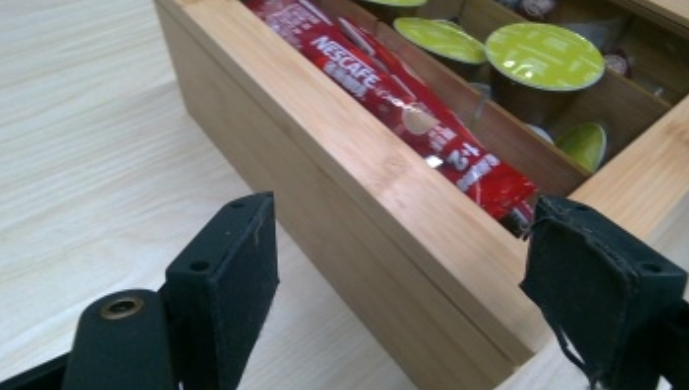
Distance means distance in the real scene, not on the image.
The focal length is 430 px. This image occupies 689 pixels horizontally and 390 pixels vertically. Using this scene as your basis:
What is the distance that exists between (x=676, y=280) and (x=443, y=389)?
0.11m

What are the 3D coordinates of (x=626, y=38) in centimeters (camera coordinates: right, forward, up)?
(16.5, 24.1, 9.2)

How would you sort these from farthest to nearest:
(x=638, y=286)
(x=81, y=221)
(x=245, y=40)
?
(x=81, y=221), (x=245, y=40), (x=638, y=286)

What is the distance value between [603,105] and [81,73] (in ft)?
1.04

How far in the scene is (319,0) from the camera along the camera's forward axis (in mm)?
225

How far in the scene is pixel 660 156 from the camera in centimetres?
14.5

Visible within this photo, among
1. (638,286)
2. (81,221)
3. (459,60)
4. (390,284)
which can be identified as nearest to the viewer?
(638,286)

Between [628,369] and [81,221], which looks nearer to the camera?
[628,369]

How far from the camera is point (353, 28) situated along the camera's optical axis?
0.20 m

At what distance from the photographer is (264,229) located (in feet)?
0.31

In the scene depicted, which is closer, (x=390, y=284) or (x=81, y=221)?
(x=390, y=284)

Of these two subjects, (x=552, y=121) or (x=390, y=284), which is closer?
(x=390, y=284)

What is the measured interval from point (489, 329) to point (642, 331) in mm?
49

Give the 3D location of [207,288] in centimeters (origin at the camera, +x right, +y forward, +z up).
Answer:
(-2.1, 6.8, -1.5)

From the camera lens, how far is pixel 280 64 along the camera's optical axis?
6.58 inches

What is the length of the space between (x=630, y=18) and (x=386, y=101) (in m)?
0.17

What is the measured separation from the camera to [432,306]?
131mm

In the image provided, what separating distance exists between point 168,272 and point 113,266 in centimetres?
16.0

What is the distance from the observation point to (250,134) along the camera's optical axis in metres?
0.20

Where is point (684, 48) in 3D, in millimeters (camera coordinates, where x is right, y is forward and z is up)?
(181, 218, 78)

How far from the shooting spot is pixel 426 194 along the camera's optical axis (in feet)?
0.43

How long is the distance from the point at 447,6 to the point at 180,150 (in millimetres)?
179

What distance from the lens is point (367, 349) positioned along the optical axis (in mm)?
186
